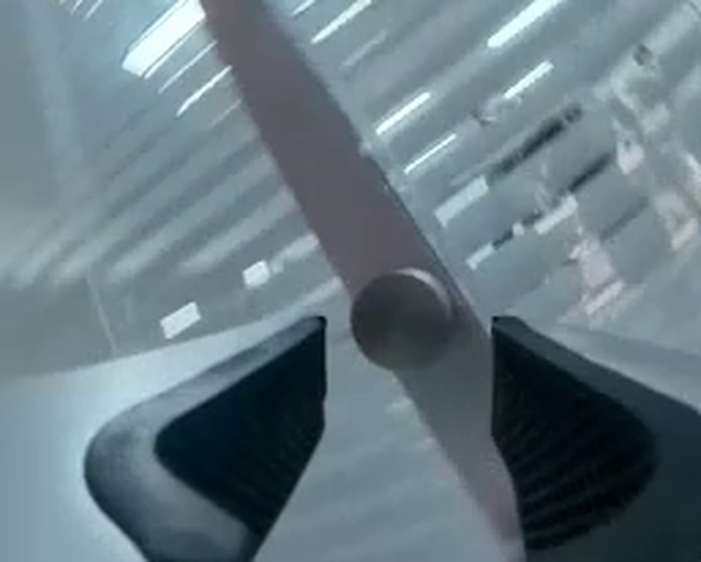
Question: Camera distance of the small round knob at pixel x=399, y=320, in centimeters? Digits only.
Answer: 13.5

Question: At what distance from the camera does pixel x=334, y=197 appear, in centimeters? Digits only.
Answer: 14.4

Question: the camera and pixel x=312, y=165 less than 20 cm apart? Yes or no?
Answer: Yes.

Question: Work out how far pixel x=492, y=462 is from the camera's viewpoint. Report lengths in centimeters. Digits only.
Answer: 13.6

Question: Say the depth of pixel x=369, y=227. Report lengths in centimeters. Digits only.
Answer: 14.0

